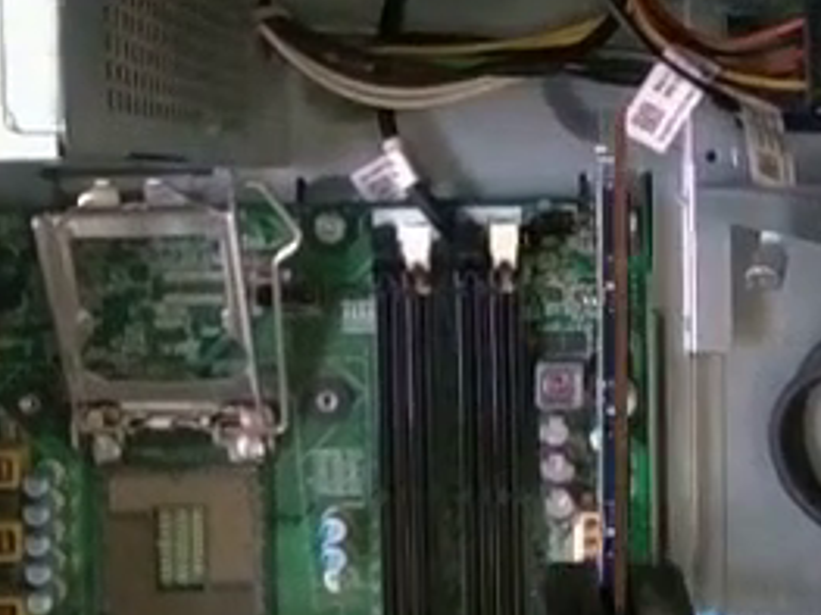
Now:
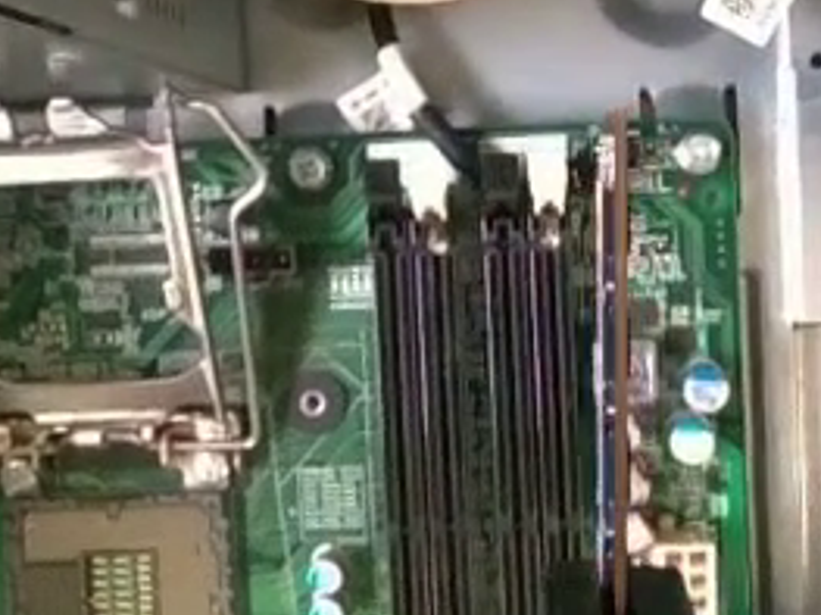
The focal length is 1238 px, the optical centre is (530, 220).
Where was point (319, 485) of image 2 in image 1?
[330, 462]
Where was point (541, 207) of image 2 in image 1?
[499, 264]
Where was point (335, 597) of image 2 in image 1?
[340, 545]
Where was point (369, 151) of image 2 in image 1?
[374, 216]
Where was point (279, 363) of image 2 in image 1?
[303, 371]
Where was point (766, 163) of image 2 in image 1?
[671, 232]
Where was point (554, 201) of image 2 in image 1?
[509, 259]
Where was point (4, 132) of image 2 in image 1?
[113, 201]
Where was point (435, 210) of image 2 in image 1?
[421, 263]
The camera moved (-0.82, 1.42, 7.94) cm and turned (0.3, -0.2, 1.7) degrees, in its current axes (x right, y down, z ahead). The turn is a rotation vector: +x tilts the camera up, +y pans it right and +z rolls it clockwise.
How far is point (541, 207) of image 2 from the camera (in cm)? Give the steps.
Match in image 1: (499, 264)
Lens distortion: small
Without the rotation = (499, 264) rotated by (-0.3, 0.2, -1.7) degrees = (505, 271)
Disparity in y = 271 - 207 = 64 px
Pixels from centre = 271 - 220 = 51 px
Depth = (focal length * move down - pixels from centre * move ahead) / disparity = (1238 * 1.42 - 51 * 7.94) / 64 = (1757.96 - 404.94) / 64 = 1353.02 / 64 = 21.1 cm
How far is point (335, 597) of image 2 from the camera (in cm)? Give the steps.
Match in image 1: (340, 545)
Lens distortion: small
Without the rotation = (340, 545) rotated by (-0.3, 0.2, -1.7) degrees = (354, 557)
Disparity in y = 557 - 597 = -40 px
Pixels from centre = 557 - 220 = 337 px
Depth = (focal length * move down - pixels from centre * move ahead) / disparity = (1238 * 1.42 - 337 * 7.94) / (-40) = (1757.96 - 2675.78) / (-40) = -917.82 / (-40) = 22.9 cm
